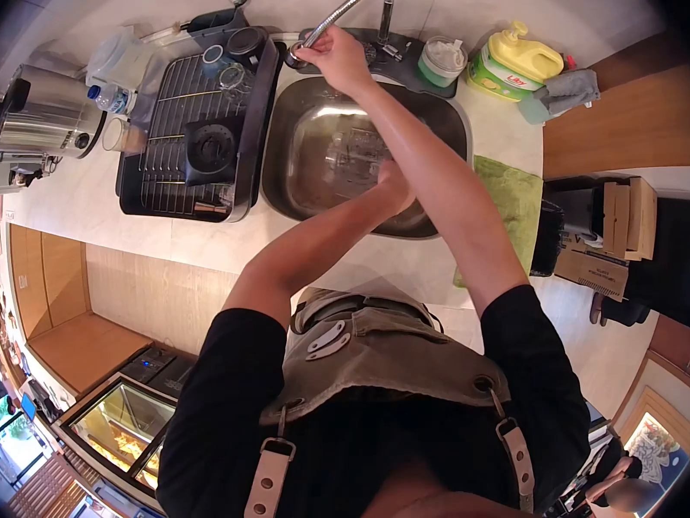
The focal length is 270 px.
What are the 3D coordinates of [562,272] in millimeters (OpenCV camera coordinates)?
(1446, 83, 1313)

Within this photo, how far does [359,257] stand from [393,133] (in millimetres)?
288

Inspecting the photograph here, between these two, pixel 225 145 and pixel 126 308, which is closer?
pixel 225 145

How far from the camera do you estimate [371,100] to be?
0.303 meters

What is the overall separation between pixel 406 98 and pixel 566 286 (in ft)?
6.004

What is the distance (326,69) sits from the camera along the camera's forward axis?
0.309 meters

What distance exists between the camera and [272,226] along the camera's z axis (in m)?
0.547

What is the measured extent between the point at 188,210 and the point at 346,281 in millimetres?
375

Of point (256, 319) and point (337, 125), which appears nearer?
point (256, 319)

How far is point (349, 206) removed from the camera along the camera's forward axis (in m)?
0.383

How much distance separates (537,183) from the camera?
50.8cm

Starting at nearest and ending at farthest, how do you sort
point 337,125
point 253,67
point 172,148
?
point 253,67 < point 172,148 < point 337,125

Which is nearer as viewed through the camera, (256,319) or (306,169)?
(256,319)

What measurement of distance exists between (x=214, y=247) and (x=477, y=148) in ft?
2.096

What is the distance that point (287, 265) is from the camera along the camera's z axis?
31.0 centimetres

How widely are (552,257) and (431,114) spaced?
977mm

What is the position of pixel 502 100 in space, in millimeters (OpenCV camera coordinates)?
(388, -383, 475)

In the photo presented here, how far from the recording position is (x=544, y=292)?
1459 millimetres

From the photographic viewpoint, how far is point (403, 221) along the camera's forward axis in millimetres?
763

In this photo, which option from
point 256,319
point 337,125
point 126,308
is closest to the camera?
point 256,319

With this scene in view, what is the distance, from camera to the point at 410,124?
0.294 metres

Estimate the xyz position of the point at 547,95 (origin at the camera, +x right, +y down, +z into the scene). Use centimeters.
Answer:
(43.6, -34.6, 35.7)

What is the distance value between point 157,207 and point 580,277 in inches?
80.07
